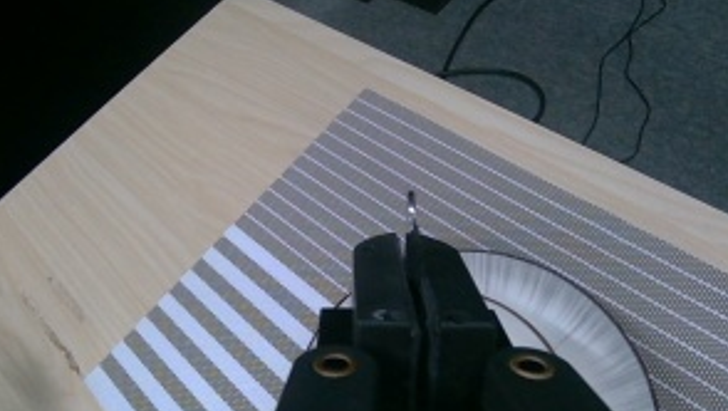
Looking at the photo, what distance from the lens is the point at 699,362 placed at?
28.2 centimetres

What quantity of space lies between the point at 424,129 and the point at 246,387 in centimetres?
21.9

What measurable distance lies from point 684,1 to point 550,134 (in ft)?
4.01

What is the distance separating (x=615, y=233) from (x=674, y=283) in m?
0.04

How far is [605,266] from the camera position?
320 millimetres

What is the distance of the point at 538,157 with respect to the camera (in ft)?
1.21

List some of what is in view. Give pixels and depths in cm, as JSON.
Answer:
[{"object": "plate", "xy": [565, 323], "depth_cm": 29.2}]

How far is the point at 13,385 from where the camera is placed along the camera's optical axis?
0.37 m

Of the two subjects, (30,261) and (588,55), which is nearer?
(30,261)

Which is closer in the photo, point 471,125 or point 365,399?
point 365,399

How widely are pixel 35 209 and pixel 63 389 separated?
17.6 cm

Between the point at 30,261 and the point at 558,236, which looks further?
the point at 30,261

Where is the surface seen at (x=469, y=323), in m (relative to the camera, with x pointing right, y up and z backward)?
(0.015, -0.016, -0.074)

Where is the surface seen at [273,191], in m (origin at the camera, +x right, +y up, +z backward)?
(-0.068, 0.010, -0.406)

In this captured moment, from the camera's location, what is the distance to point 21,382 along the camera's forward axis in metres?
0.37

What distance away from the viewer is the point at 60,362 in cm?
37.1

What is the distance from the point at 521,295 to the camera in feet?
1.00

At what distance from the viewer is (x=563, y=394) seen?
6.4cm
